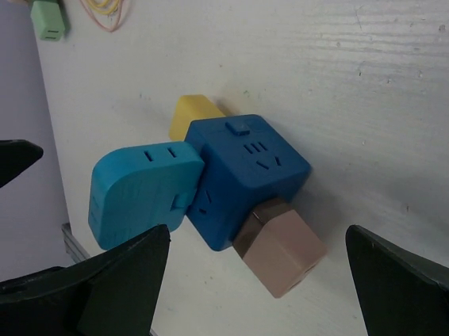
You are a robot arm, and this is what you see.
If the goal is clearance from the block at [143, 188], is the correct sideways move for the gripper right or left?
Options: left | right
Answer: right
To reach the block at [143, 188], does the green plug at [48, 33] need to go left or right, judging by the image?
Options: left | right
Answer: right
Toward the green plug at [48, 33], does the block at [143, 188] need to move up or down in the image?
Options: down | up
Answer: up
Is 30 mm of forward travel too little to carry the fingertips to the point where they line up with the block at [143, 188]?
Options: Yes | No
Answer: No
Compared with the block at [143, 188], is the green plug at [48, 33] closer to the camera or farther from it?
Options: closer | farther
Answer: farther
